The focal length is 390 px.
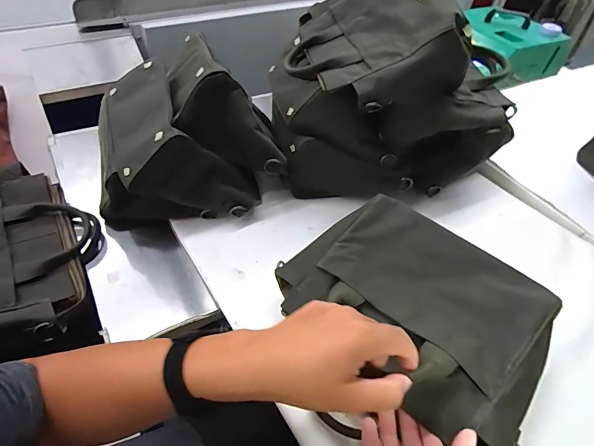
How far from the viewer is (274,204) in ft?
2.15

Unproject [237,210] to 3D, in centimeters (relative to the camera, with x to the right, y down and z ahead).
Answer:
(-9.4, -1.9, 59.5)

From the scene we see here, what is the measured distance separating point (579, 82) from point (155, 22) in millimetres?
1165

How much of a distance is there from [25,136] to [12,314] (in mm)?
552

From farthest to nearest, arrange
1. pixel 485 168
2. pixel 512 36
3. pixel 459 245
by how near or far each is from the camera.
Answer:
pixel 512 36, pixel 485 168, pixel 459 245

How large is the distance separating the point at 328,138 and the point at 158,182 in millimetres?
272

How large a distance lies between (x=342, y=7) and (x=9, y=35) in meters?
0.78

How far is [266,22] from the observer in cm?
110.2

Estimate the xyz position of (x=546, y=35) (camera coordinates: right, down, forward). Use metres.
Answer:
(0.774, -0.585, 1.268)

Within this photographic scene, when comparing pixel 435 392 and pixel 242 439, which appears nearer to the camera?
pixel 435 392

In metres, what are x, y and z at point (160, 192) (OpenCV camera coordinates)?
(-0.199, -0.044, 0.547)

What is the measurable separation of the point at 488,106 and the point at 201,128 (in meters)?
0.44

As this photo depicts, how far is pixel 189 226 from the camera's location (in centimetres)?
60.2

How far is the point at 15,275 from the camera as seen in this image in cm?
49.1

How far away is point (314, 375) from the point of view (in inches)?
11.41

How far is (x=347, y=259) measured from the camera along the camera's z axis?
0.48m

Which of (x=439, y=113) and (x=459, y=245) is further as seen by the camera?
(x=439, y=113)

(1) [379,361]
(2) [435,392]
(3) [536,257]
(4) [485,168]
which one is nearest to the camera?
(1) [379,361]

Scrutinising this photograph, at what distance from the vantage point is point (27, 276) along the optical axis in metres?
0.49

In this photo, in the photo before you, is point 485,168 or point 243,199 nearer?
point 243,199

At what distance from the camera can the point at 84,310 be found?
488 millimetres

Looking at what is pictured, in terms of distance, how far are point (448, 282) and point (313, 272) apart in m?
0.16

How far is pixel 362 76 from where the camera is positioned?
537mm
